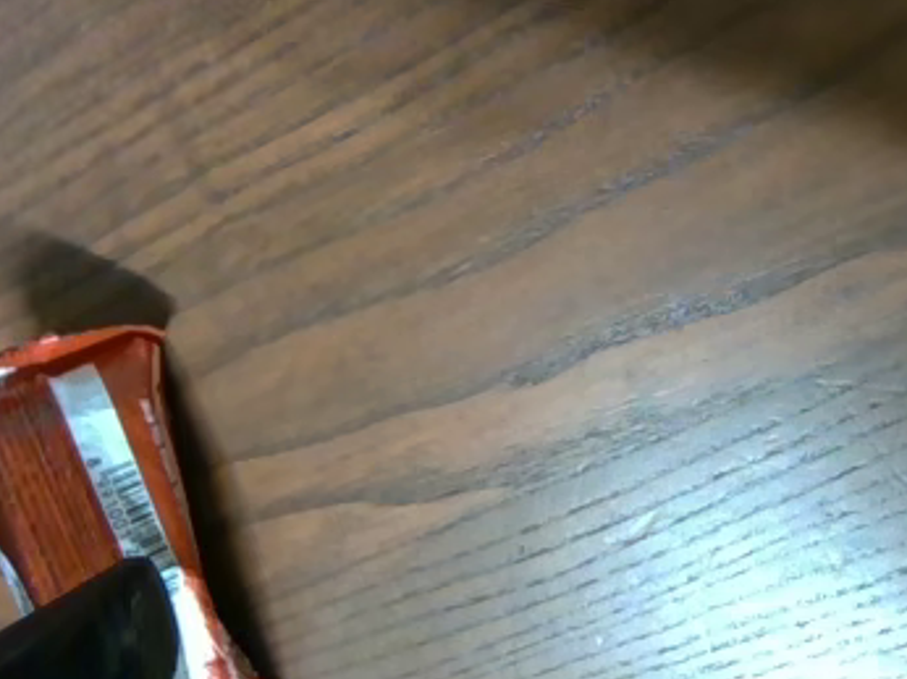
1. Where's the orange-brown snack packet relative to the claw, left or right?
Left
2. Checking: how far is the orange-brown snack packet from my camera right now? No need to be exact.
Approximately 17 centimeters
